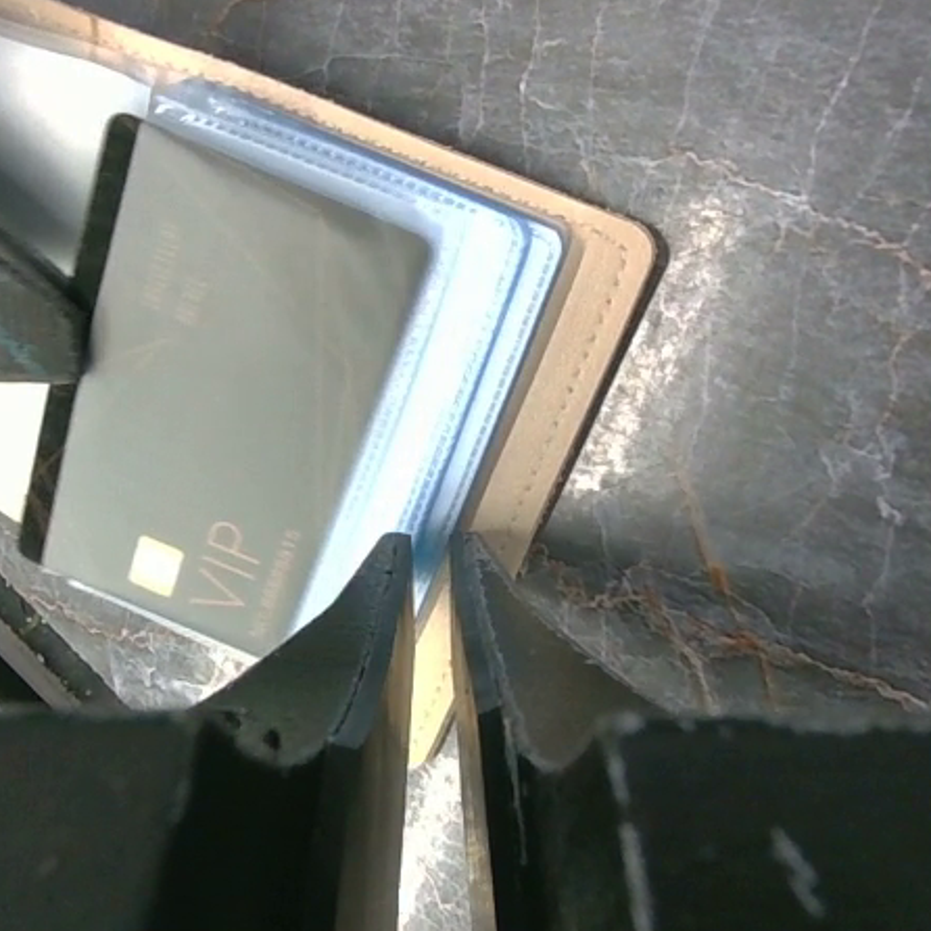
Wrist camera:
Question: Would you mind estimating how wide the dark grey card is?
Answer: 4.9 centimeters

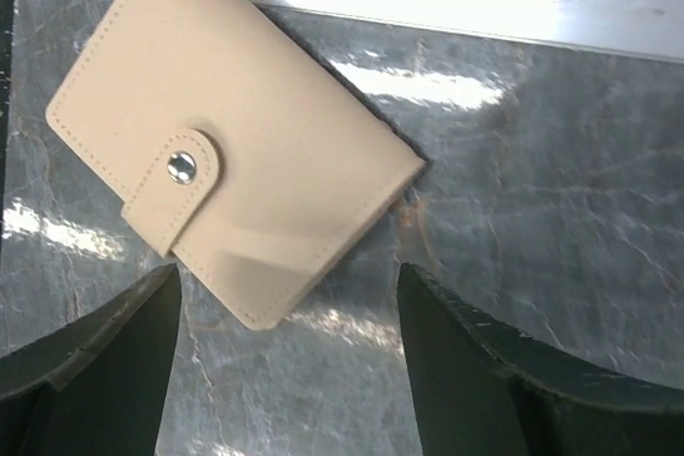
Question: Would you mind estimating how wide the card holder is?
Answer: 10.6 centimeters

